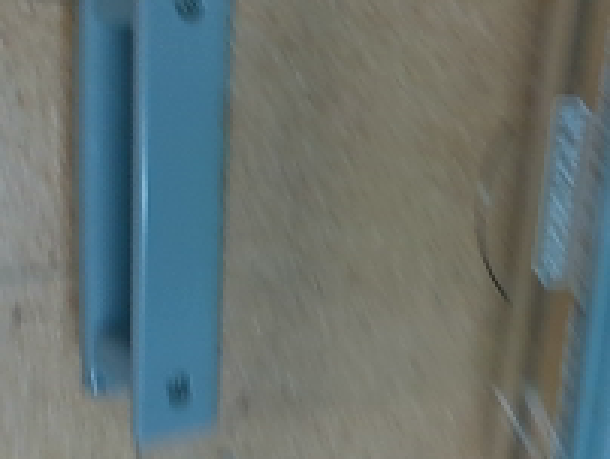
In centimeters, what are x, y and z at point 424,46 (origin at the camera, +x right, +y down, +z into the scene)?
(4.2, -6.5, 32.5)

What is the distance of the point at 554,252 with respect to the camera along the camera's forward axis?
30.0 centimetres

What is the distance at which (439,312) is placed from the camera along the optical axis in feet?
1.184

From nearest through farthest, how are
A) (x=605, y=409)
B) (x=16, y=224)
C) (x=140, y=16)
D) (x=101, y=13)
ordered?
(x=140, y=16)
(x=101, y=13)
(x=16, y=224)
(x=605, y=409)

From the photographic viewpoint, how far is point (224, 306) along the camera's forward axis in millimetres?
322

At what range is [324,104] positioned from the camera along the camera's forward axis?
1.035 feet

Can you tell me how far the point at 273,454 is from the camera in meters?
0.347

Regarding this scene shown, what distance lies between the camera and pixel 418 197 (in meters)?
0.342

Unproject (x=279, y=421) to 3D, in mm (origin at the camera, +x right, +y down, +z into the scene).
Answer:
(-9, 71, 344)

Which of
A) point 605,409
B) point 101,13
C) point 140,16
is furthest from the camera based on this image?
point 605,409

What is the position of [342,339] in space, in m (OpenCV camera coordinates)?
(0.014, 0.041, 0.346)

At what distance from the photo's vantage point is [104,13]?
0.818 feet

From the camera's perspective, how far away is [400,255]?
345 mm

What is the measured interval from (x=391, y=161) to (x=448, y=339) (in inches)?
3.20

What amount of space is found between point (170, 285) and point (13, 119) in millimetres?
78

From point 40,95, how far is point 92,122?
27 millimetres

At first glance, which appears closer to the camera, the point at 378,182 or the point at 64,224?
the point at 64,224

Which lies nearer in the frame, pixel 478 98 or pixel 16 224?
pixel 16 224

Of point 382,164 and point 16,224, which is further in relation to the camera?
point 382,164

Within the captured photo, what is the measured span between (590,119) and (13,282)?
186 millimetres

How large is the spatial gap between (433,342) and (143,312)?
0.510 ft

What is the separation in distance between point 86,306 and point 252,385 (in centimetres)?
8.0

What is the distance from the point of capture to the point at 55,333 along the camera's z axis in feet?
0.989
